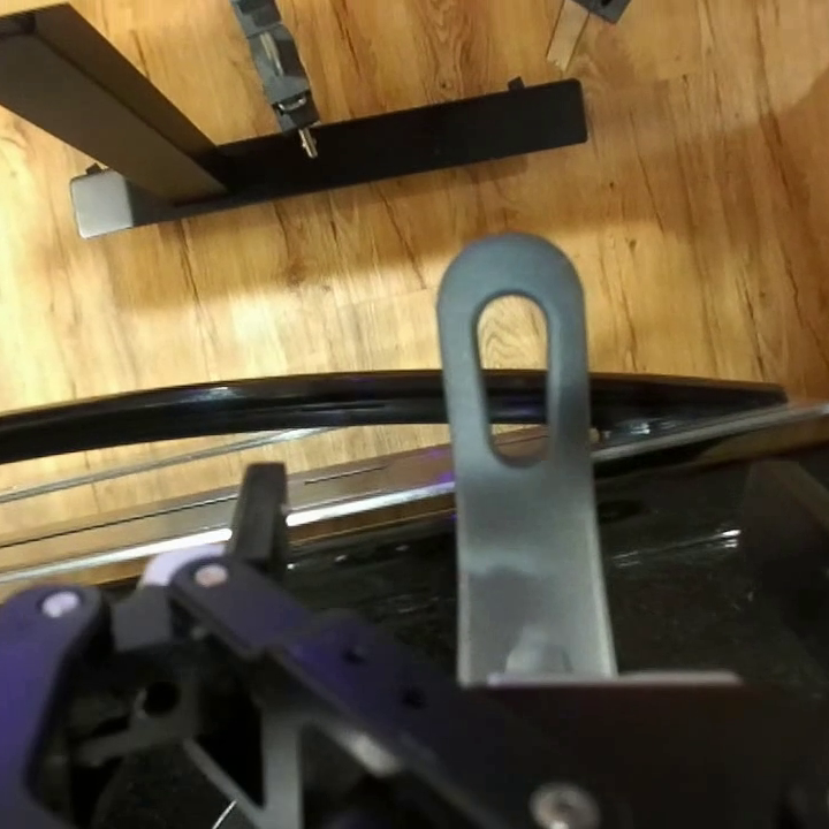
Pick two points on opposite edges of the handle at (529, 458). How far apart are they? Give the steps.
Physical size ≈ 2.7 cm
Edges: (454, 463), (592, 455)
Apparent size = √((592 - 454)² + (463 - 455)²) = 138 px
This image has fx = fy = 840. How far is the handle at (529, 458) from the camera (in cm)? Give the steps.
Distance from the camera = focal length · physical size / apparent size = 840 · 2.7 / 138 = 16.4 cm
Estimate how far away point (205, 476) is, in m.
1.153
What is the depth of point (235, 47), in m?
1.158
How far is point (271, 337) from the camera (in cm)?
119.4
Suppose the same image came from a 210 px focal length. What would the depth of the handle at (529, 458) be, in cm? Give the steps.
Distance from the camera = focal length · physical size / apparent size = 210 · 2.7 / 138 = 4.1 cm
